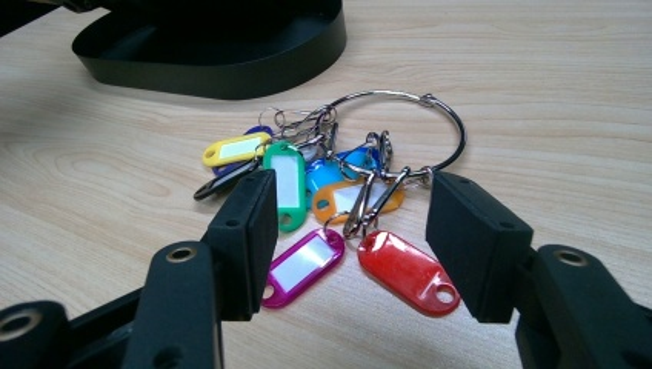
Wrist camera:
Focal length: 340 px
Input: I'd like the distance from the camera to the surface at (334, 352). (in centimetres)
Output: 13.0
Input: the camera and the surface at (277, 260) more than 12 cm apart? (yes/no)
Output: Yes
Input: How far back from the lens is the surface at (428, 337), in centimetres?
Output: 12.8
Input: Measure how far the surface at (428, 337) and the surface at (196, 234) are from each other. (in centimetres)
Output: 12.6
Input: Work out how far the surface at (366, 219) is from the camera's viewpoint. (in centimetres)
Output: 15.3
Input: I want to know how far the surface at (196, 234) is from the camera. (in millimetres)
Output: 181
